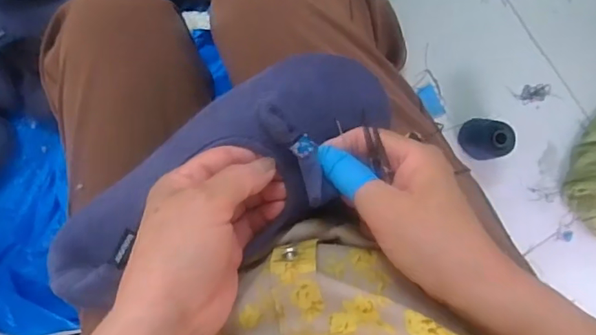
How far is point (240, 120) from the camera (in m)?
0.307
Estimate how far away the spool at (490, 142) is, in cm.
79.0
